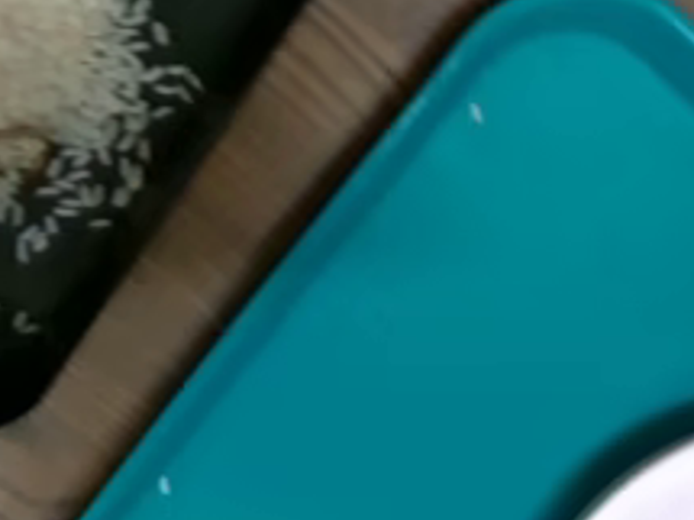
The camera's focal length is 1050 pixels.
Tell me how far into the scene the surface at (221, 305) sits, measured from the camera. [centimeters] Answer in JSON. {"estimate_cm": 33}
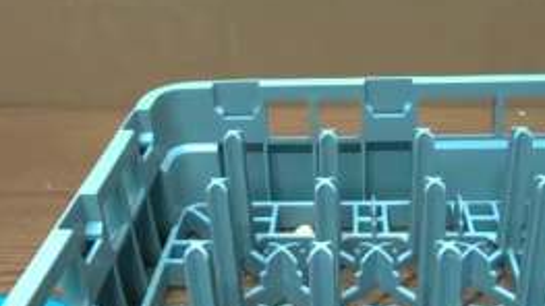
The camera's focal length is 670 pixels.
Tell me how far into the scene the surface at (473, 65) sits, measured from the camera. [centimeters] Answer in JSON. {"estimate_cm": 60}
